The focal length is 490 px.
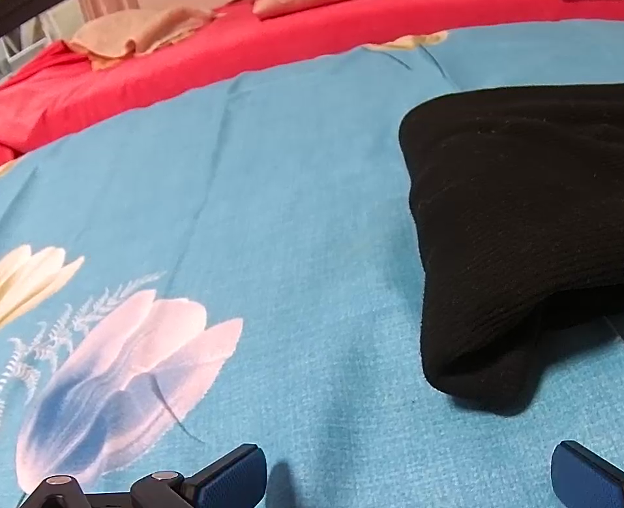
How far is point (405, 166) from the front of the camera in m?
0.307

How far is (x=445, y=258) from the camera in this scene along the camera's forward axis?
7.47 inches

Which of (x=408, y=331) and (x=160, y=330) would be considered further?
(x=160, y=330)

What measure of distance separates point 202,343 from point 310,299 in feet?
0.184

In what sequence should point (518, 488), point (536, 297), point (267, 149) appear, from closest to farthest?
point (518, 488), point (536, 297), point (267, 149)

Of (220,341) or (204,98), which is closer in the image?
(220,341)

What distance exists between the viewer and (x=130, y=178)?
454 mm

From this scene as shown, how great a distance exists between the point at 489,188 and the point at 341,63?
0.387m

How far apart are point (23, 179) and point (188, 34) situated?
831 millimetres

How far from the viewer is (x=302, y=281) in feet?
0.791

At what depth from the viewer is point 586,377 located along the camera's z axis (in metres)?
0.150

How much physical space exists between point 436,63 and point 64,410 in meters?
0.437

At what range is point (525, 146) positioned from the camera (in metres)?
0.201

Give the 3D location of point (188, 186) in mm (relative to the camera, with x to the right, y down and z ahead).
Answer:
(-100, -55, 381)

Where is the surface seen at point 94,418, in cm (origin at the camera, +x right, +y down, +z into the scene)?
(-10.8, 7.3, 20.7)

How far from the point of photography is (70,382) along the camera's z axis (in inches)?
9.18

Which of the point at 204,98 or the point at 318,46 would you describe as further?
the point at 318,46

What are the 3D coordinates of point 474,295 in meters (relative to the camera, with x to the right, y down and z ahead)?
(0.058, 0.014, 0.168)

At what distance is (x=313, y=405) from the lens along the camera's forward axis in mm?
178

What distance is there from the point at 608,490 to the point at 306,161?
302 mm

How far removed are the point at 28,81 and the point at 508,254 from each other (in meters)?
1.388

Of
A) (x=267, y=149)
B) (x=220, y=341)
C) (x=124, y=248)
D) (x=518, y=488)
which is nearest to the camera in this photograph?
(x=518, y=488)

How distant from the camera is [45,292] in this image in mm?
332
